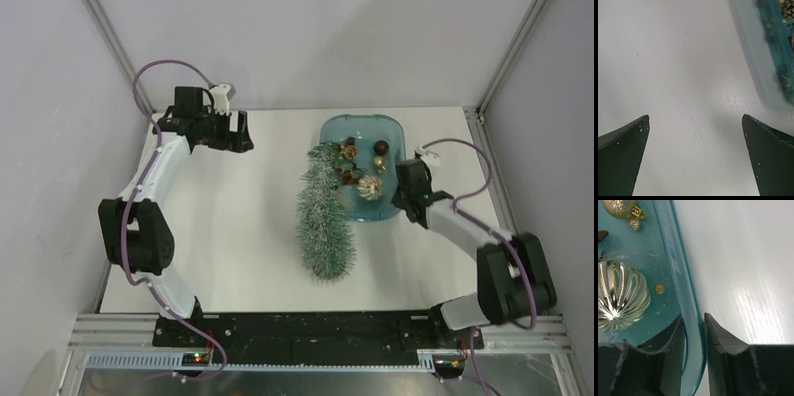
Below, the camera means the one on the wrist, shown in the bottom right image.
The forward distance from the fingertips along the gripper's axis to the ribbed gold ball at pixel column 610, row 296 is 0.7 in.
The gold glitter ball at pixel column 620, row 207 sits 6.1 in from the gripper's fingertips.
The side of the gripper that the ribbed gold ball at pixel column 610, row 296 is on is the left.
